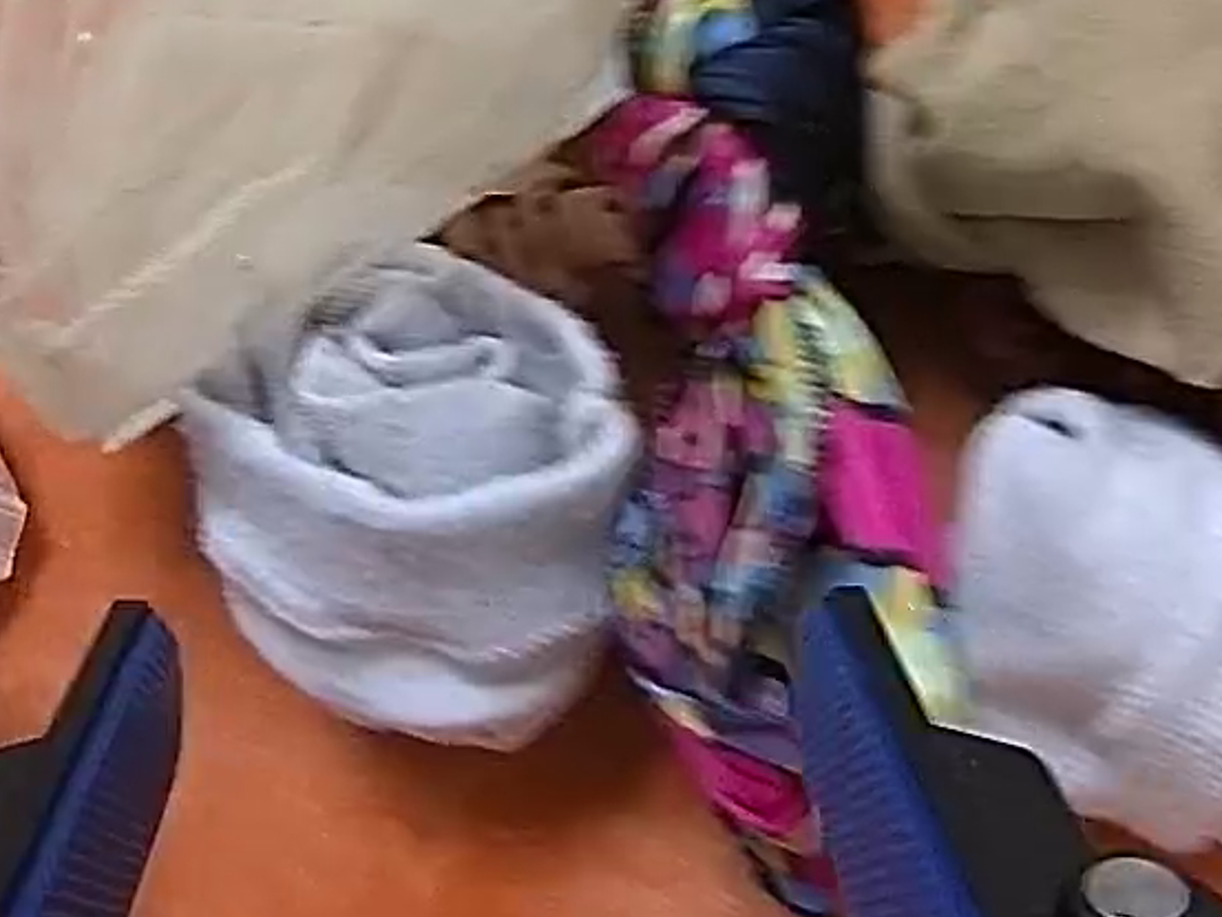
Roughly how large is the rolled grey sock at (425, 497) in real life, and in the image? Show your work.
Physical size ≈ 5.6 cm
Endpoints: (310, 324), (568, 711)
Size in pixels = √((568 - 310)² + (711 - 324)²) = 465 px
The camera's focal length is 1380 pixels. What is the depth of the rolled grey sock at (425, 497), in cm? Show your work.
Distance = focal length × physical size / size in pixels = 1380 × 5.6 / 465 = 16.6 cm
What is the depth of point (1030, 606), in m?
0.15
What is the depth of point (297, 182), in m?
0.16
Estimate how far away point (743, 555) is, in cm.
15.6
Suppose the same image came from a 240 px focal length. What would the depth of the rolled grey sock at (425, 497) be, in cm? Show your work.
Distance = focal length × physical size / size in pixels = 240 × 5.6 / 465 = 2.9 cm
